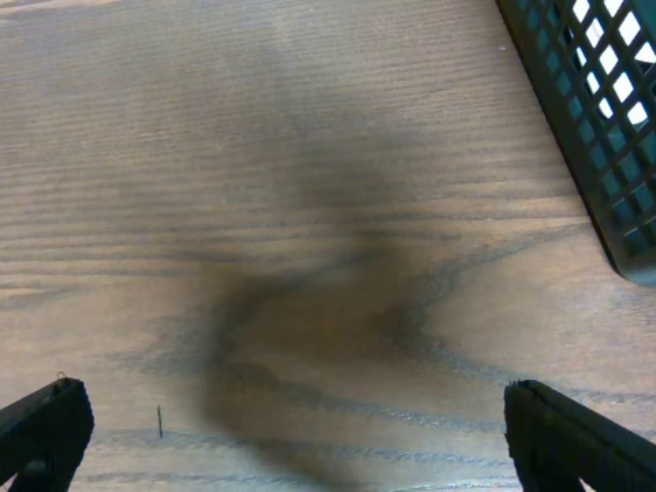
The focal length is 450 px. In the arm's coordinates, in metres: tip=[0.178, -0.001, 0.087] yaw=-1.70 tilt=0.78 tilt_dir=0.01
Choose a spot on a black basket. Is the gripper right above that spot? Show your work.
Black basket: pixel (625, 79)
Spot straight below the gripper: (319, 397)
Gap right in the image: about 0.117 m
Gap up in the image: about 0.113 m
Image right, in the arm's axes = (cos(yaw), sin(yaw)) = (cos(-1.70), sin(-1.70)) = (-0.129, -0.992)
Image up, in the arm's axes = (-sin(yaw), cos(yaw)) = (0.992, -0.129)
Move = gap right * image right + gap up * image up = 0.117 * (-0.129, -0.992) + 0.113 * (0.992, -0.129) = (0.097, -0.131) m
New position = tip + move = (0.178, -0.001) + (0.097, -0.131) = (0.275, -0.132) m
Length of the move = sqrt(0.097^2 + (-0.131)^2) = 0.163 m
Lined up (within 0.02 m)? 0.163 >= 0.02, so no
